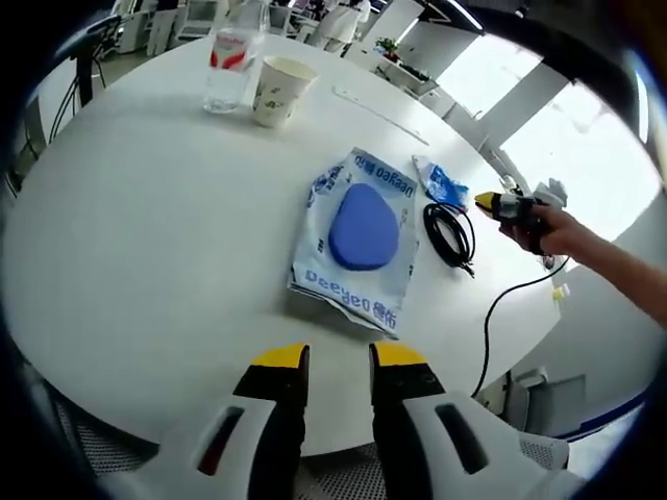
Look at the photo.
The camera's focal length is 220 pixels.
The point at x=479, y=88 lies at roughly two hundred twenty-four centimetres from the camera.
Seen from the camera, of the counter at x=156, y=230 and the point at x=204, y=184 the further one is the point at x=204, y=184.
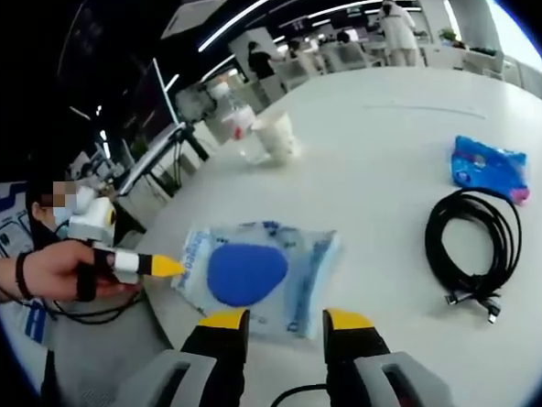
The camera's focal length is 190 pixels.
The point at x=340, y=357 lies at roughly five centimetres from the camera.
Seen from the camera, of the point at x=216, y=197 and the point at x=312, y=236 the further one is the point at x=216, y=197.
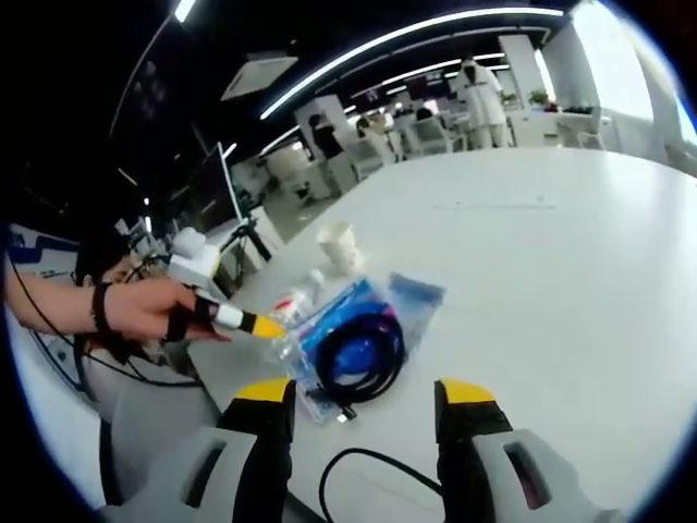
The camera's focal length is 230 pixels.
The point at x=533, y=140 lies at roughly one hundred eighty-nine centimetres from the camera.
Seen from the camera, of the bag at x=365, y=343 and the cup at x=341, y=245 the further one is the cup.
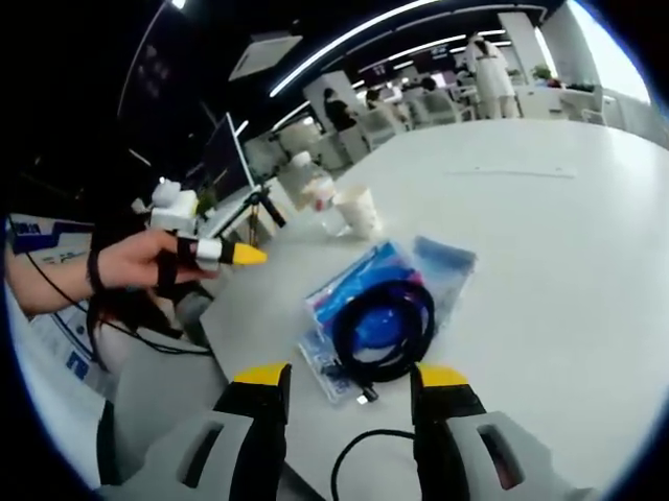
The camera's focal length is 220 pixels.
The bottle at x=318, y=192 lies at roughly thirty-eight centimetres from the camera.
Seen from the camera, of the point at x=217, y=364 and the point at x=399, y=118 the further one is the point at x=399, y=118.
